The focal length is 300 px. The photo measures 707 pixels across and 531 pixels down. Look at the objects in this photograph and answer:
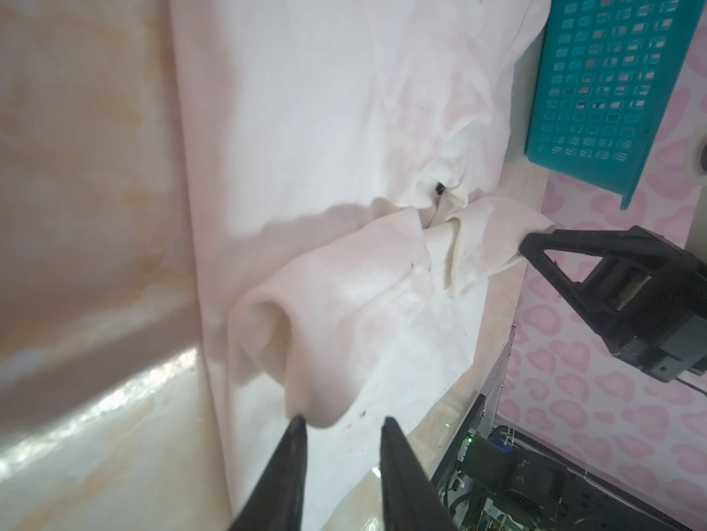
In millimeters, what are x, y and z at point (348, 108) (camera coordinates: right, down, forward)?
(-2, -50, 101)

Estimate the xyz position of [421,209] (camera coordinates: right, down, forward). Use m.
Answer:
(0.039, -0.030, 0.172)

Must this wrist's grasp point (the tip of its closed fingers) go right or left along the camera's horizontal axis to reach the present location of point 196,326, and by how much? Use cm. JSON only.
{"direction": "left", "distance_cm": 4.9}

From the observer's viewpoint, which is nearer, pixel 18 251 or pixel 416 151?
pixel 18 251

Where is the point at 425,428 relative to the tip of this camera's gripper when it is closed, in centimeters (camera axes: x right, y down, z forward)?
(8.5, 12.2, 24.6)

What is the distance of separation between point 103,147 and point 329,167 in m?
0.06

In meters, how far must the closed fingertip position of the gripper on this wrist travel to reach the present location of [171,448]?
0.06

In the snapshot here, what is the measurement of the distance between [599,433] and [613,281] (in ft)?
2.19

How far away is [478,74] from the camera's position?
6.10 inches

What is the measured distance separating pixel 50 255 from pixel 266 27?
7.2 centimetres

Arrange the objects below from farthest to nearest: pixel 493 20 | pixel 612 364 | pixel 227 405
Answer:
pixel 612 364
pixel 493 20
pixel 227 405

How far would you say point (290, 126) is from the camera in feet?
0.28

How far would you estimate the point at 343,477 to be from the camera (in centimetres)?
18.4

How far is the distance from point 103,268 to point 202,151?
0.04 meters

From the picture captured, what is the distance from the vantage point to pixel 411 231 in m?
0.14

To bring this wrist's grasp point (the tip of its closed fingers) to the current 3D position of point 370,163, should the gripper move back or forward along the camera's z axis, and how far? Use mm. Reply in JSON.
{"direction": "forward", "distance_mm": 25}

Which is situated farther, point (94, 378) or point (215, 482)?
point (215, 482)

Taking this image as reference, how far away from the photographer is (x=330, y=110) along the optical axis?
0.311ft

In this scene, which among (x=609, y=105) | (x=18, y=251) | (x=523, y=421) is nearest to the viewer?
(x=18, y=251)

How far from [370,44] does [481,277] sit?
0.18 meters

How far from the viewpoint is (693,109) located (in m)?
0.44

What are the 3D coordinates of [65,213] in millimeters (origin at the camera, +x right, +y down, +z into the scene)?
(-65, -11, 65)

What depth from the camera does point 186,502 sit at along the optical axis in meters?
0.11

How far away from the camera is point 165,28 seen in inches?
2.69

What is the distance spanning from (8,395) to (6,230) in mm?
37

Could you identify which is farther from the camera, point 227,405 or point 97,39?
point 227,405

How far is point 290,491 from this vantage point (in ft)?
0.22
